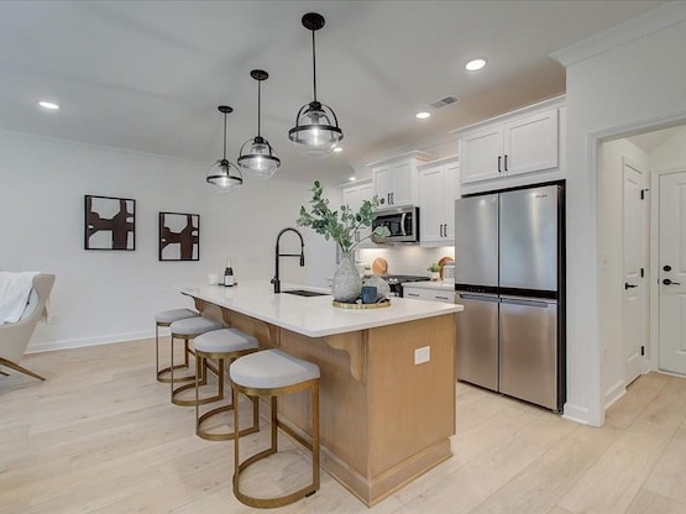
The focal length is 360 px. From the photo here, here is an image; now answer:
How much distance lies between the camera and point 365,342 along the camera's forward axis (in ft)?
5.94

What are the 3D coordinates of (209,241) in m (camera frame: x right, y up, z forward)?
(-2.18, 0.25, 5.87)

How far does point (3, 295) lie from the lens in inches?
134

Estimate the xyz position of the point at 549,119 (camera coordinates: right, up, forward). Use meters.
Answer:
(1.64, 1.10, 2.89)

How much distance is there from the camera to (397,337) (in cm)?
193

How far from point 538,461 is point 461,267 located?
5.54 feet

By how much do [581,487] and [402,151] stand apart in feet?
13.8

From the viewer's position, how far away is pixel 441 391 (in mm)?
2168

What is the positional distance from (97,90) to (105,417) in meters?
2.82

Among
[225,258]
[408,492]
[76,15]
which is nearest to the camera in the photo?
[408,492]

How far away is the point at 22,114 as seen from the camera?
3.81m

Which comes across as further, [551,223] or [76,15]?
[551,223]

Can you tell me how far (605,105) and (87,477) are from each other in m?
4.04

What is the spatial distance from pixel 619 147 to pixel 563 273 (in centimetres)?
138

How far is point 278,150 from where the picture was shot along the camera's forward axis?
508 centimetres

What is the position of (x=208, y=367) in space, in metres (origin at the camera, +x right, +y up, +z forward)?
(-1.44, -1.18, 3.85)

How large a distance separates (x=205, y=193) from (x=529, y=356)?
5.06 meters

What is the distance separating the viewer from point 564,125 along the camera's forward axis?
2.80 m

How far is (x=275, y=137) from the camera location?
4551 millimetres

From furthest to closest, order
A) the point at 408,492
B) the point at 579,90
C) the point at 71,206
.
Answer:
the point at 71,206
the point at 579,90
the point at 408,492

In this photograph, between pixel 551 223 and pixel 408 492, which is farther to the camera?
pixel 551 223

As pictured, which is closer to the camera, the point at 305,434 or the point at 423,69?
the point at 305,434

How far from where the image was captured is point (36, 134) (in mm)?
4454
